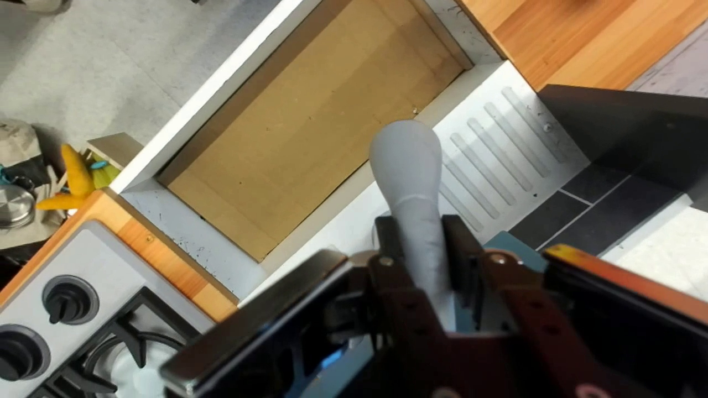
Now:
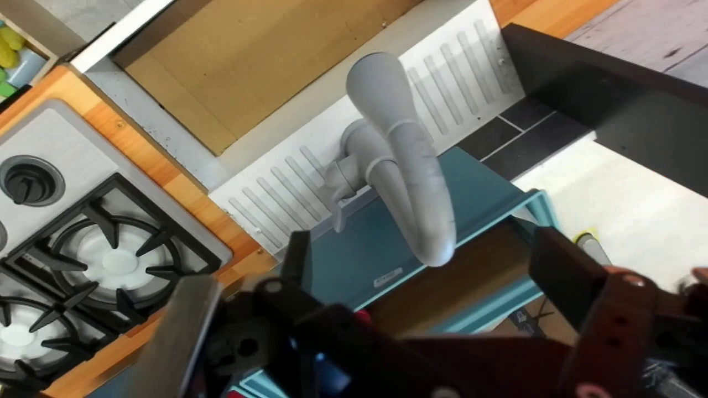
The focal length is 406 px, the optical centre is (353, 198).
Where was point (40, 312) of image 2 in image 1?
out of view
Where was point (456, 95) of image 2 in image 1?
[498, 171]
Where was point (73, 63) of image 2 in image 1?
[110, 186]
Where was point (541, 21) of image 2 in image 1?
[587, 77]
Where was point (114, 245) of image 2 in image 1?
[140, 364]
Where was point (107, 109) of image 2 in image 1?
[137, 224]
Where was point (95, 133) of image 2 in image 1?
[125, 249]
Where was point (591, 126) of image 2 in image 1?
[682, 189]
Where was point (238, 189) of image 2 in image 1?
hidden
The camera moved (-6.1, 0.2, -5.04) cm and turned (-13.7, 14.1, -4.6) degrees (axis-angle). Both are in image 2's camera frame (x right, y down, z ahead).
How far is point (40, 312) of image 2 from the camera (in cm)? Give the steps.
Match in image 1: out of view, so can't triangulate
Depth ≈ 40.3 cm
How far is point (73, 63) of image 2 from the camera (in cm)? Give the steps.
Match in image 1: (110, 186)
Lens distortion: small
Without the rotation = (110, 186) rotated by (13.7, -14.1, 4.6) degrees = (-64, 42)
Shift in x = -64 − 73 = -137 px
Pixels from centre = -64 − 353 = -417 px
Depth = (focal length × move right − pixels from centre × move ahead) / shift = (406 × (-6.1) − (-417) × (-5.04)) / (-137) = (-2476.6 − 2101.68) / (-137) = -4578.28 / (-137) = 33.4 cm
